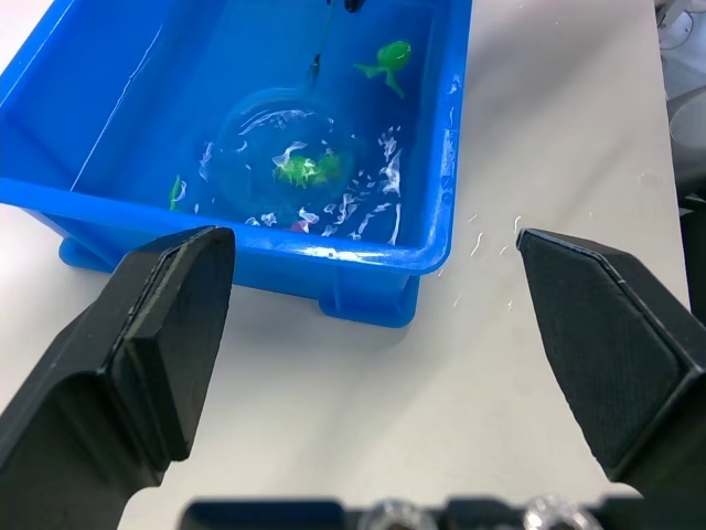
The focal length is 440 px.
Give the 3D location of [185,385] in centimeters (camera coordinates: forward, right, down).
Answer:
(6.7, -2.5, 1.9)

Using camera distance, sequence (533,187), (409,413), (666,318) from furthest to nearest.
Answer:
(533,187), (409,413), (666,318)

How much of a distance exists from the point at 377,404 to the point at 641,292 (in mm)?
163

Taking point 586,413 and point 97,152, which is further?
point 97,152

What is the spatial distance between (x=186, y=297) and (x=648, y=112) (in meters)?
0.347

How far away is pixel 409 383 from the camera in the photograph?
0.214 meters

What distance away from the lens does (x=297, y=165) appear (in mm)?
243

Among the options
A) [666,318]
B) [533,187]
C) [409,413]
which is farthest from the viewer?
[533,187]

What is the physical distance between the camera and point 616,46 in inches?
12.91

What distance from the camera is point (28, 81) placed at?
188 mm

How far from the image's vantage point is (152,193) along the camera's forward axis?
23.6 centimetres

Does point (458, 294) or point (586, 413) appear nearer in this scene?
point (586, 413)

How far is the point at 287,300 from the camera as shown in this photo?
227 millimetres

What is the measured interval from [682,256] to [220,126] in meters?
0.282

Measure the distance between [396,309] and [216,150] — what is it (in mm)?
136

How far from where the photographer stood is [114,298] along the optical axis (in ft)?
0.204

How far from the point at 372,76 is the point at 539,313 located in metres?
0.228

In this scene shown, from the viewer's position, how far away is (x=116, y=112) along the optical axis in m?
0.240

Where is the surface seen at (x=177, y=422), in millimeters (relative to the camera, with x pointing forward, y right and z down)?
(65, -26, 24)

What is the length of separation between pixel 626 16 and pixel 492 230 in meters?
0.241

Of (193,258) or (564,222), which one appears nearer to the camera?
(193,258)

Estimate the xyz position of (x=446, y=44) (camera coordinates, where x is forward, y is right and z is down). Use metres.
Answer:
(0.222, 0.049, -0.111)

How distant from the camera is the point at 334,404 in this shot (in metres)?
0.212
